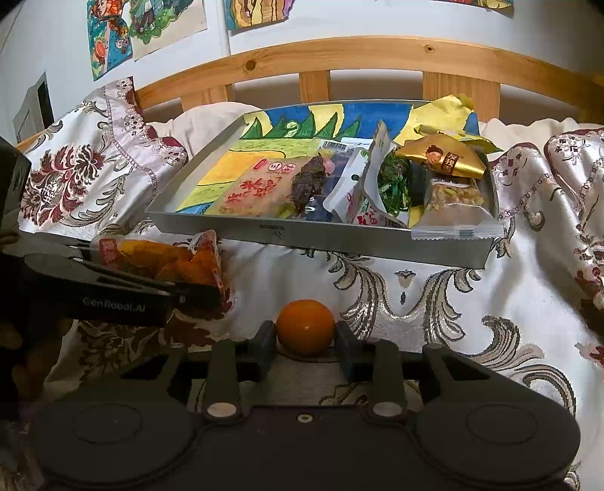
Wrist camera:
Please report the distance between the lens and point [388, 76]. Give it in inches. 13.3 in
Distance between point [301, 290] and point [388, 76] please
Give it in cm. 34.5 cm
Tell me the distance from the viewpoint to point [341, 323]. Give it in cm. 13.1 cm
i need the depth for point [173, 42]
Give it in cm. 44.7 cm
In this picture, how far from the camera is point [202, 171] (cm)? 37.2 cm
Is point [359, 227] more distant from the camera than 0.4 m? no
